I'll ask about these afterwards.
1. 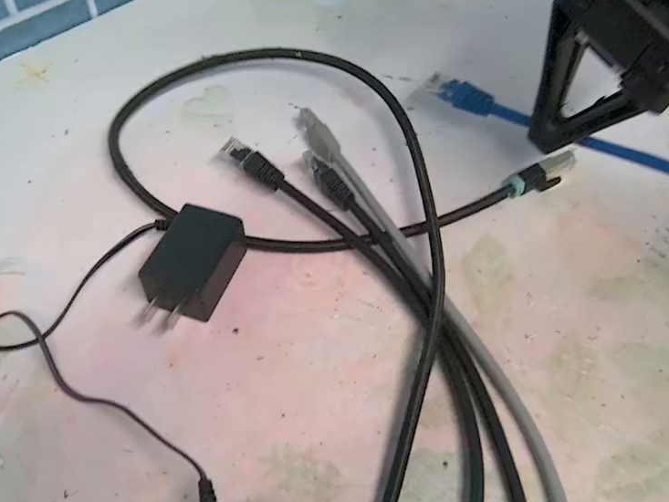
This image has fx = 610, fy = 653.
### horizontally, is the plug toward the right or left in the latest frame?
Left.

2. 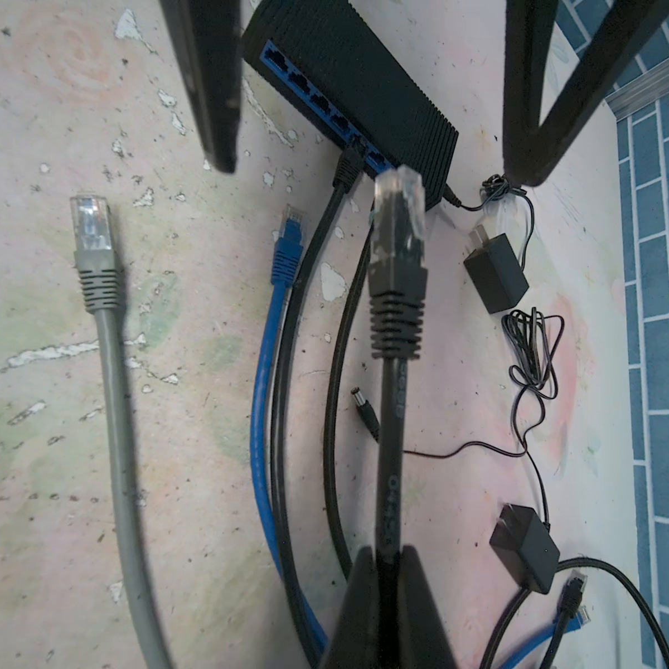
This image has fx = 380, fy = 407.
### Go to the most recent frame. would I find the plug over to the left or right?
Right.

